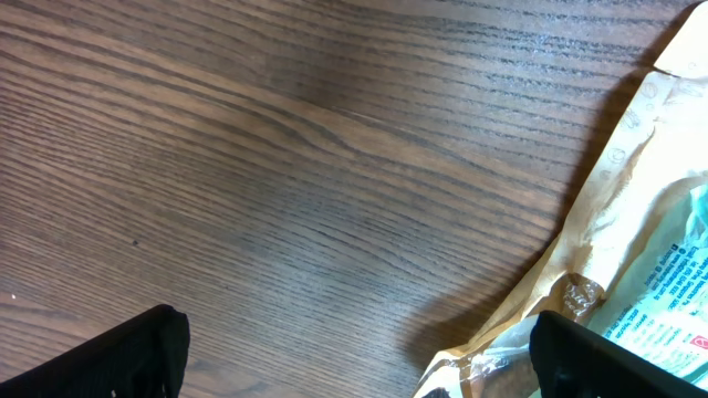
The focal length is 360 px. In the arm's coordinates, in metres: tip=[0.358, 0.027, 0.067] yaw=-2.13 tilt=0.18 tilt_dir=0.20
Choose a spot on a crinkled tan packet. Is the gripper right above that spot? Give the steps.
Crinkled tan packet: pixel (649, 167)
Spot straight below the gripper: (374, 222)
Gap right in the image ≈ 0.107 m
Gap up in the image ≈ 0.031 m
Image right, in the arm's axes = (cos(yaw), sin(yaw)) = (cos(-2.13), sin(-2.13)) = (-0.531, -0.848)
Image up, in the arm's axes = (-sin(yaw), cos(yaw)) = (0.848, -0.531)
Move = gap right × image right + gap up × image up = 0.107 × (-0.531, -0.848) + 0.031 × (0.848, -0.531) = (-0.031, -0.107) m
Target = tip + move = (0.358, 0.027) + (-0.031, -0.107) = (0.327, -0.080) m
Length of the move = √((-0.031)² + (-0.107)²) = 0.111 m
Lined up (within 0.02 m)? 0.111 ≥ 0.02, so no
